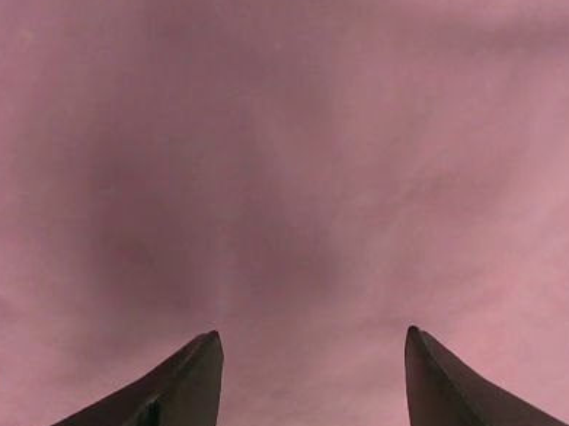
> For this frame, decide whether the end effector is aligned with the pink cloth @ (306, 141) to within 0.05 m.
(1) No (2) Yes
2
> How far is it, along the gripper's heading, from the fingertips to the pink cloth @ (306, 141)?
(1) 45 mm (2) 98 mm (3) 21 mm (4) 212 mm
1
